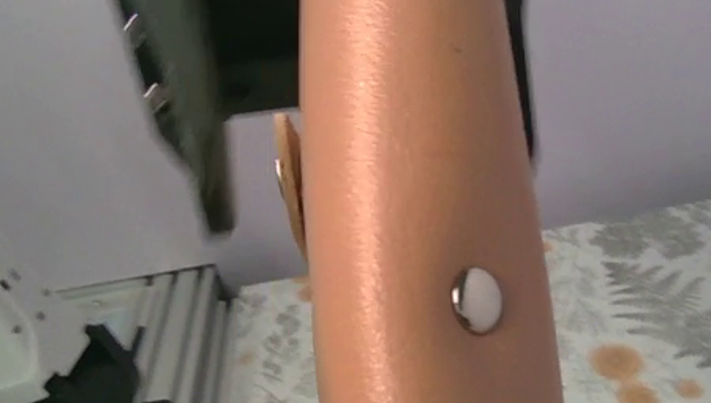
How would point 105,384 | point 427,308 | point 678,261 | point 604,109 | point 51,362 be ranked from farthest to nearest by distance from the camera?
1. point 604,109
2. point 678,261
3. point 105,384
4. point 51,362
5. point 427,308

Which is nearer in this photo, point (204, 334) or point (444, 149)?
point (444, 149)

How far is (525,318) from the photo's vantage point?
6.9cm

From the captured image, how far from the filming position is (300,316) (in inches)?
26.52

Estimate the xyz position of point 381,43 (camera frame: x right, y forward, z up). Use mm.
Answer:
(3, 79, 18)

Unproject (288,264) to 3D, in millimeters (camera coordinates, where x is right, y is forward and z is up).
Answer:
(-76, 772, -72)

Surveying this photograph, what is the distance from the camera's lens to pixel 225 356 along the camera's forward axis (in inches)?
25.83

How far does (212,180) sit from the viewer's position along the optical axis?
13.6cm

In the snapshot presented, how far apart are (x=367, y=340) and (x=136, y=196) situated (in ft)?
2.30

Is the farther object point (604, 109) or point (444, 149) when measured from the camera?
point (604, 109)

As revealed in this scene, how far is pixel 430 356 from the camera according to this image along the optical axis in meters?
0.07

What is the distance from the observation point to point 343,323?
0.07 meters

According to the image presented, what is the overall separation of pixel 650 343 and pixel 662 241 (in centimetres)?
15.4

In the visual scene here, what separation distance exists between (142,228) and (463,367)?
2.379 ft

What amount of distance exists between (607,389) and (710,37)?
38.2 cm

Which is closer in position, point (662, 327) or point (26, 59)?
point (662, 327)

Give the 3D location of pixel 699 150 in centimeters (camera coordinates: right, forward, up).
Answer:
(37.8, 74.3, 5.5)

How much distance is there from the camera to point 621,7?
0.66 meters

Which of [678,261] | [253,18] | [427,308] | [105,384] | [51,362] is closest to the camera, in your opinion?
[427,308]

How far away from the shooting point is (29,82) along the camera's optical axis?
65.8cm

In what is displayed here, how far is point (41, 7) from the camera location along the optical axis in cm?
62.3

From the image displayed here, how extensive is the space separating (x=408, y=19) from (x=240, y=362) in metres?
0.59

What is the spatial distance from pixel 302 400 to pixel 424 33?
532 mm
